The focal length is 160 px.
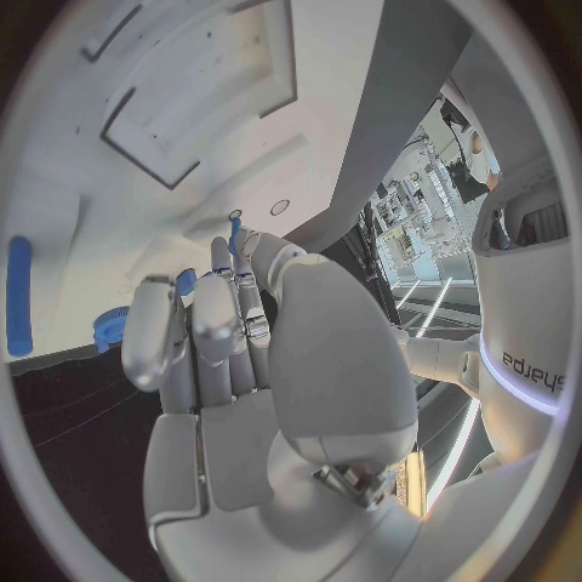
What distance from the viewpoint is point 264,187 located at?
127mm

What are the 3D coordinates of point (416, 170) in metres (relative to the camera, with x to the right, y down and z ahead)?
(2.145, -1.565, 1.889)

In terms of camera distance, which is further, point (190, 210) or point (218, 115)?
point (190, 210)

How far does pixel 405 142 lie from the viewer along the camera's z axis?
0.17 meters

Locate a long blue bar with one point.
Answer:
[20, 295]

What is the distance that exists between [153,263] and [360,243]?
2.530ft

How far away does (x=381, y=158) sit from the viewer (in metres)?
0.19

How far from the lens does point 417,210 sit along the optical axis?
2.38 metres

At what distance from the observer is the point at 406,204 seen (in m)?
2.52

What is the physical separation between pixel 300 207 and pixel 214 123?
165 mm

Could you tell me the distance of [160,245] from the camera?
10.8 centimetres

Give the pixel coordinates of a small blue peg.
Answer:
(234, 223)

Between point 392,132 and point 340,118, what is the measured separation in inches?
4.24

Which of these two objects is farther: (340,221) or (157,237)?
(340,221)

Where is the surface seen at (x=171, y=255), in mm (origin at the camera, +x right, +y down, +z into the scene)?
(-103, -25, 127)

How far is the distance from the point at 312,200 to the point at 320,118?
0.11 meters

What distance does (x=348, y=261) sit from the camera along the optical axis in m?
0.69

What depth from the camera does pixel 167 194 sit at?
0.256ft

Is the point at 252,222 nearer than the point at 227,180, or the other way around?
the point at 227,180
